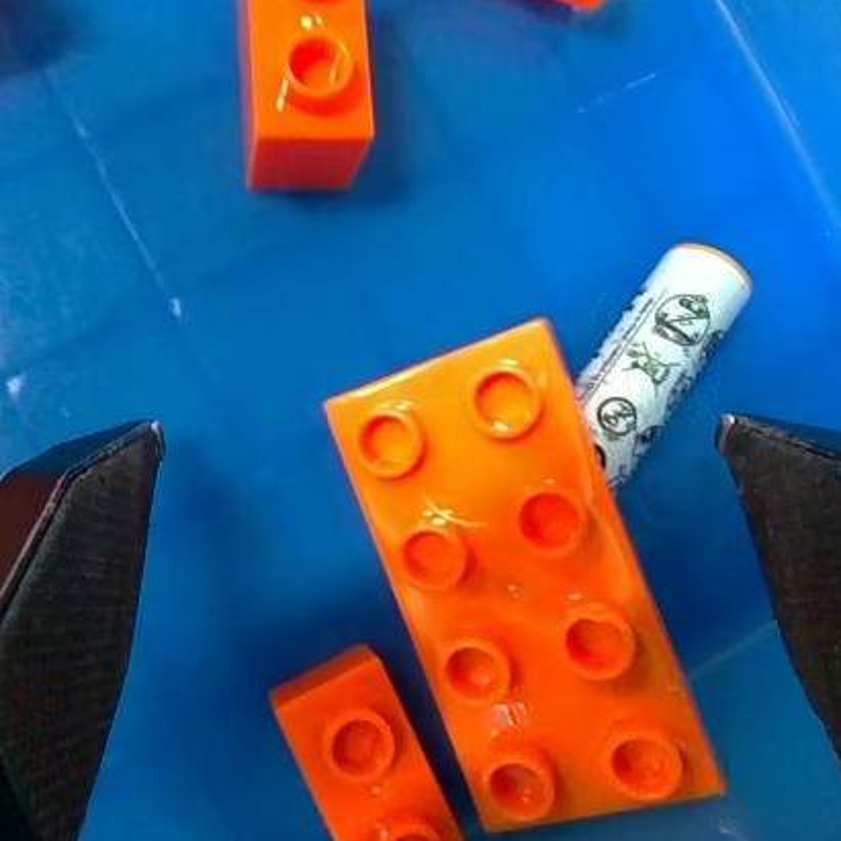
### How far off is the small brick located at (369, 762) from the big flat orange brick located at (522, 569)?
Estimated: 3.2 centimetres.

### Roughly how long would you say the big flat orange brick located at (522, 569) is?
Best guess, 6.0 centimetres.

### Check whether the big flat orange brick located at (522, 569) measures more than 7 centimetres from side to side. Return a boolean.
False

